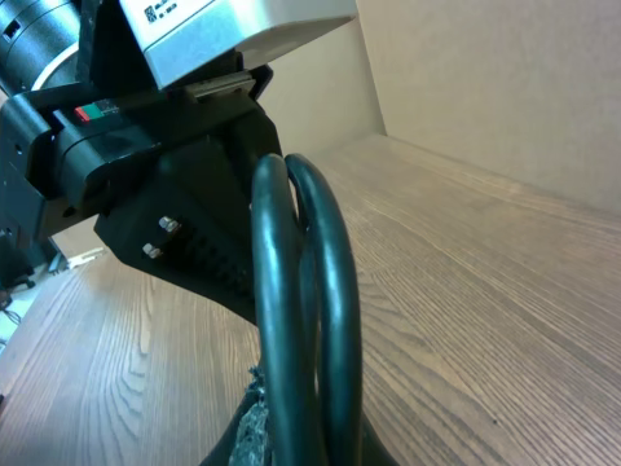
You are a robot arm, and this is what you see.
quick check: point (512,348) or point (199,391) closer to cam?
Point (512,348).
Along the viewing direction, how far away is point (35,150)?
4.2 inches.
Quick one: depth of point (229,260)?
5.6 inches.
Is point (196,55) set back farther from the camera than point (603,149)?
No.
For this image, determine the depth of point (167,379).
18.4 inches.
